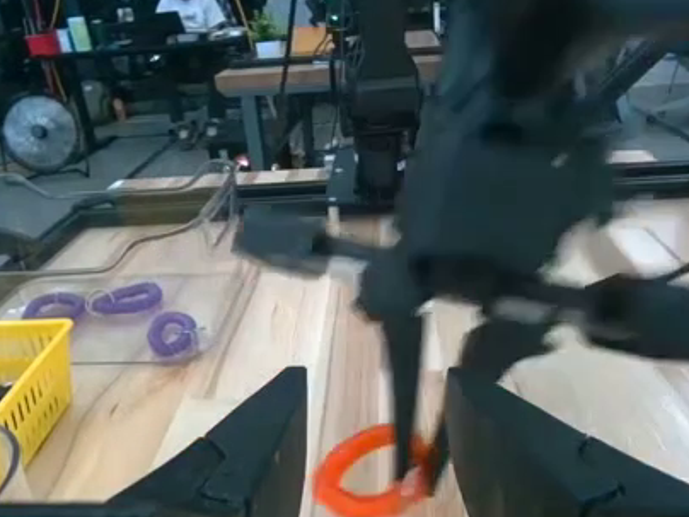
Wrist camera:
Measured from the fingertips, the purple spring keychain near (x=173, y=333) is 34.8 centimetres away.
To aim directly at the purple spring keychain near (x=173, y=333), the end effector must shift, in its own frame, down.
